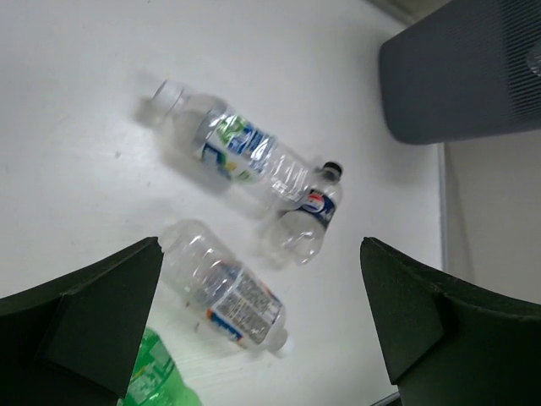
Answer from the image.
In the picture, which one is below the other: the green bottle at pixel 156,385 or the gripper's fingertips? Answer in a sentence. In the picture, the green bottle at pixel 156,385 is below the gripper's fingertips.
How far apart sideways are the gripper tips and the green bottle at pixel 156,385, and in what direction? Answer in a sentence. With respect to the gripper tips, the lateral displacement of the green bottle at pixel 156,385 is 95 millimeters to the left.
